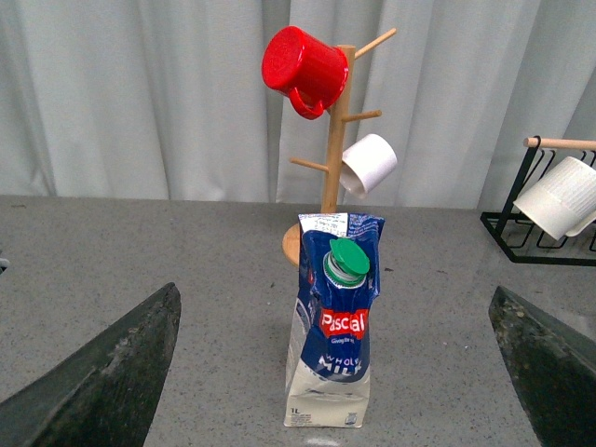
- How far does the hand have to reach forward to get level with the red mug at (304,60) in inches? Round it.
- 13 inches
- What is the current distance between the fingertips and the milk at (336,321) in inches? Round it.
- 6 inches
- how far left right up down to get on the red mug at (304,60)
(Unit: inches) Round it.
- left: 0 inches, up: 1 inch
